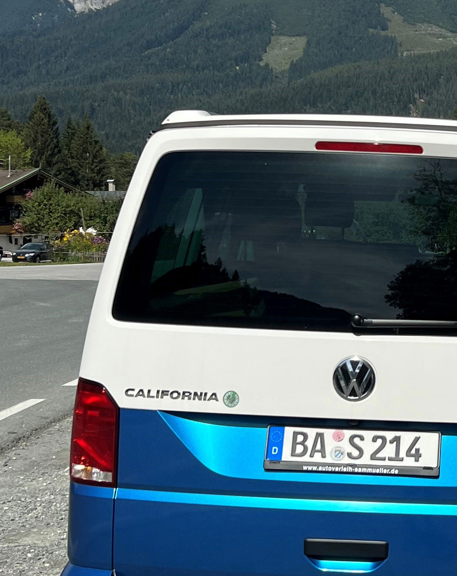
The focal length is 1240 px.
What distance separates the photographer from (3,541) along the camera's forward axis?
6199 mm

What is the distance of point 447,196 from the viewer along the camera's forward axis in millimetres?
3659

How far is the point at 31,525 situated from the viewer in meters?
6.50

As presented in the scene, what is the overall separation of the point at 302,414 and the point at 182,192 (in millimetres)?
768

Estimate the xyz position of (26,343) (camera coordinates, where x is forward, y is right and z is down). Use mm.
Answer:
(16151, -2586, 723)

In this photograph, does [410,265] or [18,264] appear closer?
[410,265]

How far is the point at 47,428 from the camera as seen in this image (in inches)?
375

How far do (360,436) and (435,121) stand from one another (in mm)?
1003

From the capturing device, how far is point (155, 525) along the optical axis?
3682 millimetres

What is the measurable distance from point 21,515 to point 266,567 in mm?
3381

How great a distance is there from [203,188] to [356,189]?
1.51ft

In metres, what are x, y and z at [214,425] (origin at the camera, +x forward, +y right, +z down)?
(3.65, -0.04, 0.41)

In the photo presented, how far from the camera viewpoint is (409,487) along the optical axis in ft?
11.6

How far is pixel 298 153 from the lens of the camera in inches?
147

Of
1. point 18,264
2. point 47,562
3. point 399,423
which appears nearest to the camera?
point 399,423

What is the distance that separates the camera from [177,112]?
13.7ft

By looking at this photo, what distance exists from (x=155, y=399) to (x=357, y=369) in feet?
1.98

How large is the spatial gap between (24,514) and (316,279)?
11.9ft

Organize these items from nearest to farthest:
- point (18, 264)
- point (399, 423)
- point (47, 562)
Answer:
point (399, 423) < point (47, 562) < point (18, 264)

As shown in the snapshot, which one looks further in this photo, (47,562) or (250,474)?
(47,562)

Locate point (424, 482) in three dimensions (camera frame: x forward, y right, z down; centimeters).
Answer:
(354, 57, 56)

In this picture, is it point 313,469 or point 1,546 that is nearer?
point 313,469

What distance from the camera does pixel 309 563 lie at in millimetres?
3587
